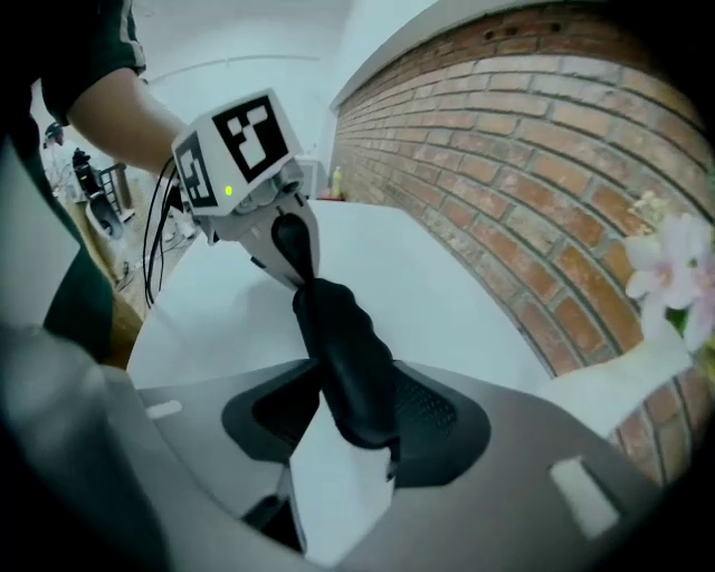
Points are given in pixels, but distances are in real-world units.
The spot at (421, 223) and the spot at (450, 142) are ten inches apart.
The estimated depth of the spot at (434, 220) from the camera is eighteen inches.
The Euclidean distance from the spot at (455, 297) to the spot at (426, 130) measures twenty-two inches.
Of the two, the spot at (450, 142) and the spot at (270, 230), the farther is the spot at (450, 142).
